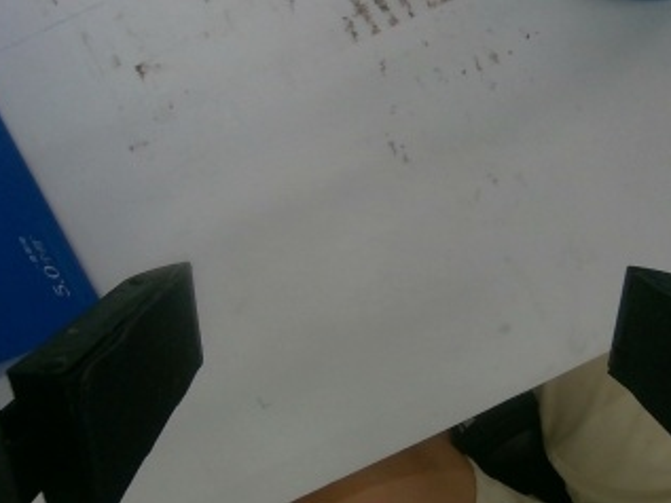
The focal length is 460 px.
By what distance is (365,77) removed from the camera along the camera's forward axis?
255mm

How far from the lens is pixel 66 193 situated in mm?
259

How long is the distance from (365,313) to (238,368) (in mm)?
80

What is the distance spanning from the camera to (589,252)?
26.1 cm

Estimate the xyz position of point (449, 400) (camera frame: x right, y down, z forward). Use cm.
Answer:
(6.8, 8.8, 26.7)

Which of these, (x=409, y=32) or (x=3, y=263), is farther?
(x=409, y=32)

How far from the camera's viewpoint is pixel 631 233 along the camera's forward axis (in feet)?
0.854

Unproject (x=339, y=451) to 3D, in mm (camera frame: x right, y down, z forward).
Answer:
(3, 118, 270)

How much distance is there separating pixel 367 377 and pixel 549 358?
0.356 ft

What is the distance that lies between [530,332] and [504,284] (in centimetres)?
3.3

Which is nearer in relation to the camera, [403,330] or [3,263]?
[3,263]

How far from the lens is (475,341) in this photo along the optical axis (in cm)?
26.5

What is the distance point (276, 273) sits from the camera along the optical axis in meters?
0.262

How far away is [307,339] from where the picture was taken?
265 mm

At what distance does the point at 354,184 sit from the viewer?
25.9 cm

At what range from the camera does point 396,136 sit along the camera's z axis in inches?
10.12

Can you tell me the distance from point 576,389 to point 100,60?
0.453 m

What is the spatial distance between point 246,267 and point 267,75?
10.8 cm

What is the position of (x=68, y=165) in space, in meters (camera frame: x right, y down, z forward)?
(-0.147, -0.047, 0.258)

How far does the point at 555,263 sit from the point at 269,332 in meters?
0.171

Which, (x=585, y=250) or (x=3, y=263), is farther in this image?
(x=585, y=250)
